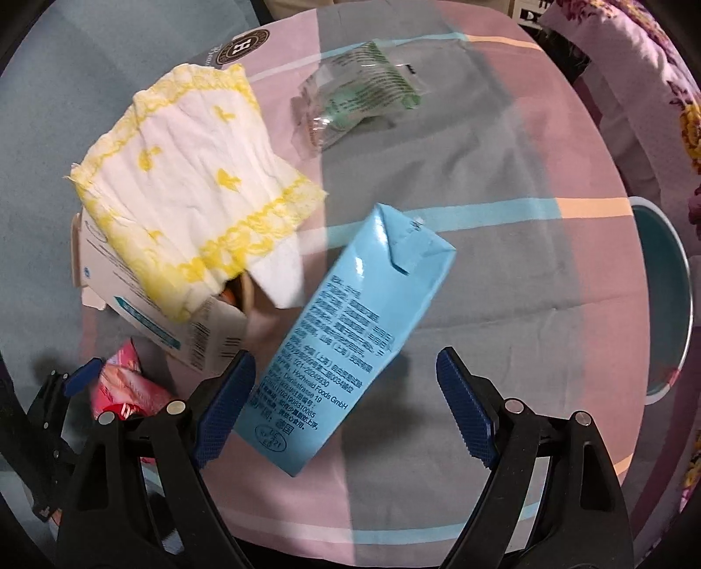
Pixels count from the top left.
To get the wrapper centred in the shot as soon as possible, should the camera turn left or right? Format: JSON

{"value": "left"}

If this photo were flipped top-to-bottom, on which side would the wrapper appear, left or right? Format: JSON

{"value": "left"}

